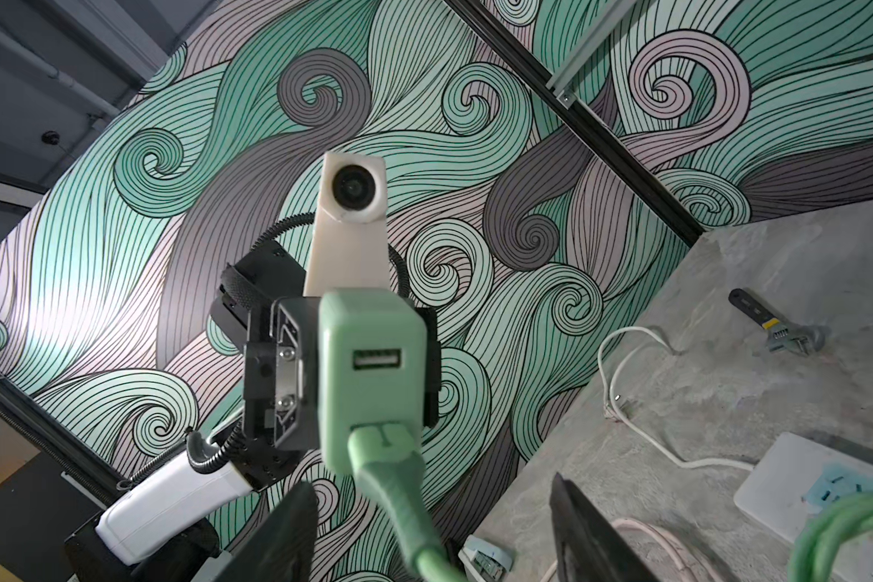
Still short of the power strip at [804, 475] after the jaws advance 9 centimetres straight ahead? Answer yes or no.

yes

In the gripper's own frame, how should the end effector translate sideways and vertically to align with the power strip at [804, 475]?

30.0 centimetres to the right / 17.2 centimetres down

